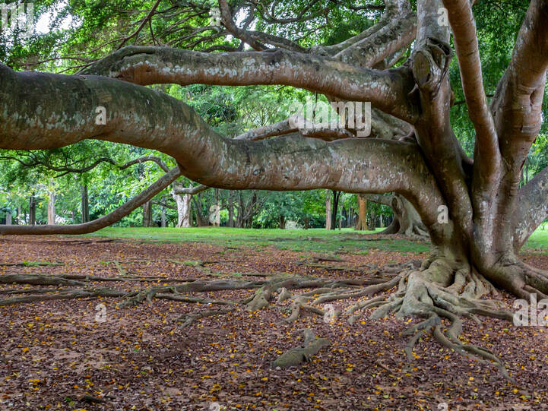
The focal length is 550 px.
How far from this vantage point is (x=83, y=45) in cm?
1208

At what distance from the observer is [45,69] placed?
11.4 metres

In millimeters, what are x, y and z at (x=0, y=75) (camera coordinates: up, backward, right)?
(854, -3701, -1763)

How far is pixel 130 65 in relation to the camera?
5.11m

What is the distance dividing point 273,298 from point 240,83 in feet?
8.76

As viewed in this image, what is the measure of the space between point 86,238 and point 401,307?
12.0 metres

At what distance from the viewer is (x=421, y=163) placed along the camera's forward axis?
7.09m

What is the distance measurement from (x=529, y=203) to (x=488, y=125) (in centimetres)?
167

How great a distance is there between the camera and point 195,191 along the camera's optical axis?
1405 cm

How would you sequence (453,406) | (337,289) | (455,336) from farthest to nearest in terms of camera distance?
(337,289)
(455,336)
(453,406)

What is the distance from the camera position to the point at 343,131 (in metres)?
8.02

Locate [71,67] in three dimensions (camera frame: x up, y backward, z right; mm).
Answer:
(2831, -11463, -4105)

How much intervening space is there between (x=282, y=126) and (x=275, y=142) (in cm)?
437

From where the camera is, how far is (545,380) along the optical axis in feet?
12.5

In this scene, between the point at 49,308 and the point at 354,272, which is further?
the point at 354,272

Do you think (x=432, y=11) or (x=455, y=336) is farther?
(x=432, y=11)

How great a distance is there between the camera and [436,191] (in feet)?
23.4

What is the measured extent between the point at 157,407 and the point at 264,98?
19.1 metres

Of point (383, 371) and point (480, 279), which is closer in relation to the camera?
point (383, 371)

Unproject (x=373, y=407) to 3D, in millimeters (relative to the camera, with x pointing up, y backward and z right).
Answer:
(-1194, -3357, 602)

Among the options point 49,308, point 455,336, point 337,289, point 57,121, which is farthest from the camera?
point 337,289

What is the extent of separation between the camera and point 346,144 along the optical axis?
21.4ft

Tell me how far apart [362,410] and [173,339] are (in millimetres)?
2082
